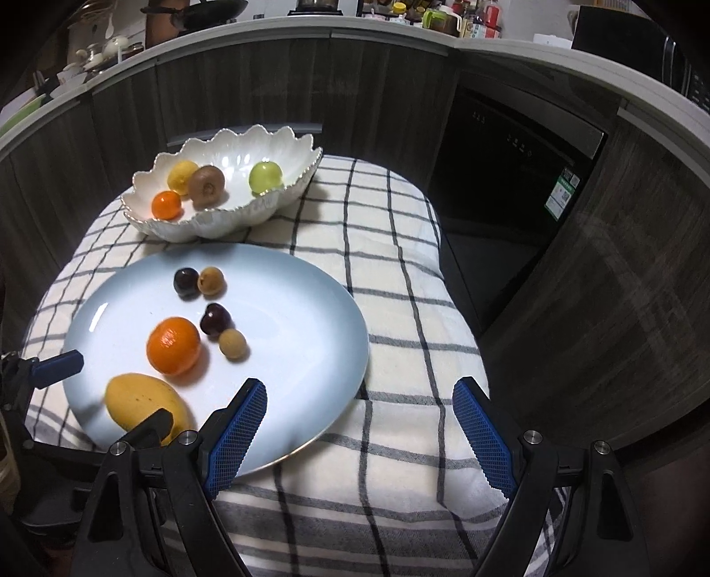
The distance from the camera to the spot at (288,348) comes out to twenty-two centimetres.
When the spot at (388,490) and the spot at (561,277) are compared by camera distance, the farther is the spot at (561,277).
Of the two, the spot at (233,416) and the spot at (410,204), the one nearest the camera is the spot at (233,416).
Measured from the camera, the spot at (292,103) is sixty-nine centimetres away.
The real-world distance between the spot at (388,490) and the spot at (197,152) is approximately fifty-four centimetres.
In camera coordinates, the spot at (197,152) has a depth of thirty-six centimetres.
